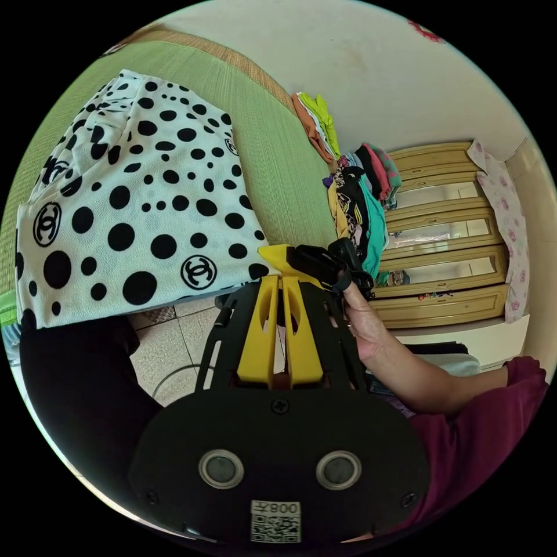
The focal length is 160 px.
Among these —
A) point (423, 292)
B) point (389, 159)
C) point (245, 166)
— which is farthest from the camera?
point (423, 292)

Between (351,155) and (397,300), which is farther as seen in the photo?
(397,300)

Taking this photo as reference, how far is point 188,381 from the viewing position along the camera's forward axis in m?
0.714

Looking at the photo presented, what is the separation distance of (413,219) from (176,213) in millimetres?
2080

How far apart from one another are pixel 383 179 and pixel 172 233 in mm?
1587

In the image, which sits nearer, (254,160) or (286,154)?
(254,160)

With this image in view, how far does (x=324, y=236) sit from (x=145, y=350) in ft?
3.108

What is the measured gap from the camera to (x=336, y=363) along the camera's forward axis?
0.065 m

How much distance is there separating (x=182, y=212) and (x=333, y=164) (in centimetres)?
116.5

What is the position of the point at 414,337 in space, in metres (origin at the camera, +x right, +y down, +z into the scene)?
(1.557, 0.623, 1.467)

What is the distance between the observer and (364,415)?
0.042 m

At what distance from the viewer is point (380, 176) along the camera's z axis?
3.471 ft

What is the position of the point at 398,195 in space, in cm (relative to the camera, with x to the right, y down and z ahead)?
(132.8, -100.7, 140.5)

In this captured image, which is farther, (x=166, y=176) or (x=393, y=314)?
(x=393, y=314)

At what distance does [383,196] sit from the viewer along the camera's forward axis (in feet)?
4.001

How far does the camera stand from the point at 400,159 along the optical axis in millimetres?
1224

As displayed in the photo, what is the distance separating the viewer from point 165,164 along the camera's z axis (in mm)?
142

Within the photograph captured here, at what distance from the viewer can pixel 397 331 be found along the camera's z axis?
170.4cm

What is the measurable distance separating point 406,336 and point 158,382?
2.326m

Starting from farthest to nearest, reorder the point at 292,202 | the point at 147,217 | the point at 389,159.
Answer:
the point at 389,159, the point at 292,202, the point at 147,217

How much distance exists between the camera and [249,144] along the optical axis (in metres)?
0.319

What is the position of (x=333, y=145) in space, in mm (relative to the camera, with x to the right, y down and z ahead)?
(330, -866, 774)

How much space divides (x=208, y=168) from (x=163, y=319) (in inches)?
29.31
